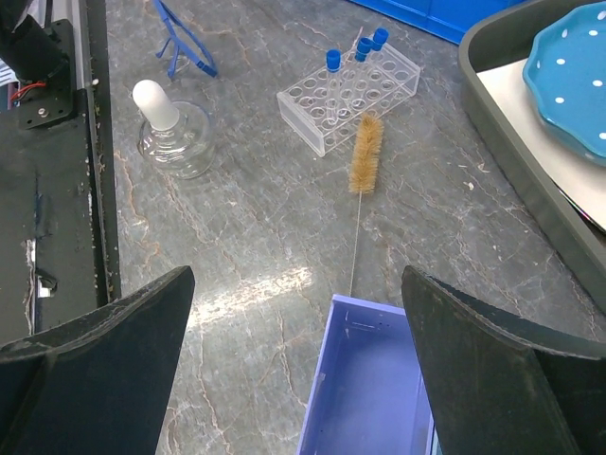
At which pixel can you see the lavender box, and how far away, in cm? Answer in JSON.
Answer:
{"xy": [379, 393], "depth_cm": 28.2}

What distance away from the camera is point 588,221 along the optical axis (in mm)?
289

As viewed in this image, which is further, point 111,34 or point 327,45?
point 111,34

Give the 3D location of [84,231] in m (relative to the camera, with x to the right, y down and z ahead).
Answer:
(-0.226, 0.004, 0.384)

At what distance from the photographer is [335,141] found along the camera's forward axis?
38.0cm

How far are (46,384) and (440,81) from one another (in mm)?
445

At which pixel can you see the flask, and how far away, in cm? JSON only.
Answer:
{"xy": [171, 135], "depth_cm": 35.1}

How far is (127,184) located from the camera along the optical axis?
0.405m

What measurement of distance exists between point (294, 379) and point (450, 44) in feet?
1.337

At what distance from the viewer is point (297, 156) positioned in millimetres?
392

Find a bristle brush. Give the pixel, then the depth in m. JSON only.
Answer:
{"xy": [365, 154], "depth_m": 0.360}

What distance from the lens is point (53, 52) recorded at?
469 millimetres

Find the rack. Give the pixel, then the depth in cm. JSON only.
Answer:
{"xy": [347, 90], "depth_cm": 38.0}

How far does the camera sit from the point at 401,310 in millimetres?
237

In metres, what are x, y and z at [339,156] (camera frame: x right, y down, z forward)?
(0.040, -0.074, 0.385)

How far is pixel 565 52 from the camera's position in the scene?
345 mm

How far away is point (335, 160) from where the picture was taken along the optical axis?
0.384m

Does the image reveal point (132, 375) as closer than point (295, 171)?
Yes

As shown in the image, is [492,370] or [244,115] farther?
[244,115]

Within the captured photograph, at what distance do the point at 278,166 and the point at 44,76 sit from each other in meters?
0.342

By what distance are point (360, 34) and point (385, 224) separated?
0.862 ft
